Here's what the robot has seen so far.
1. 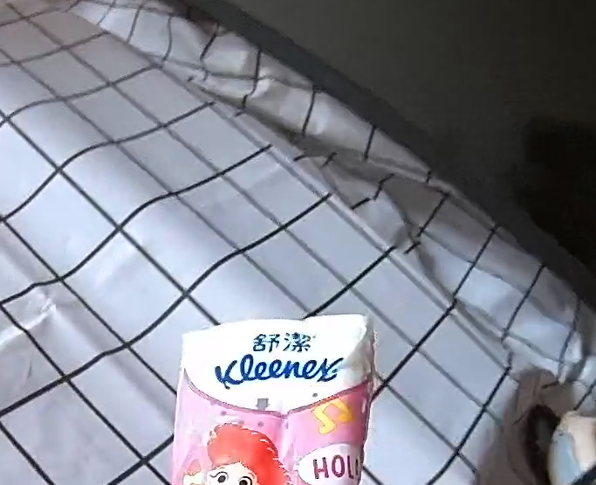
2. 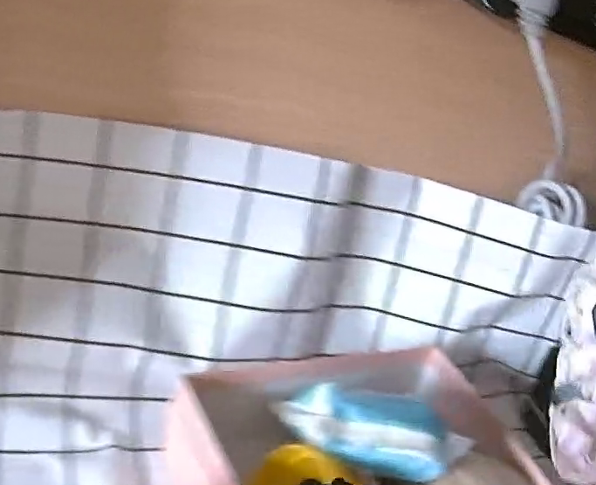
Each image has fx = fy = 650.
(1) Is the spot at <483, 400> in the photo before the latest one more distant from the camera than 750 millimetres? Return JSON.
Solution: {"value": false}
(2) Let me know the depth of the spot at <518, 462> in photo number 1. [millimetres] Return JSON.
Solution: {"value_mm": 369}
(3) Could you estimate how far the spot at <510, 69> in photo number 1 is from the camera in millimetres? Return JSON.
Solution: {"value_mm": 408}
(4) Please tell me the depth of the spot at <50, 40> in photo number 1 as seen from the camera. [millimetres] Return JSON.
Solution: {"value_mm": 399}
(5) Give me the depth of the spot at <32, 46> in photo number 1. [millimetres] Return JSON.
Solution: {"value_mm": 389}
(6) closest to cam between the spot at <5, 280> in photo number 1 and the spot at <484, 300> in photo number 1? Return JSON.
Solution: {"value": "spot at <5, 280> in photo number 1"}
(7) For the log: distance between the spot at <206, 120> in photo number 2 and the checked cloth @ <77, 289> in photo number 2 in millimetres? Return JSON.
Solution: {"value_mm": 135}
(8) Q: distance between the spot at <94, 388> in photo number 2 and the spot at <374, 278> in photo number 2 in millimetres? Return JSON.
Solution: {"value_mm": 222}
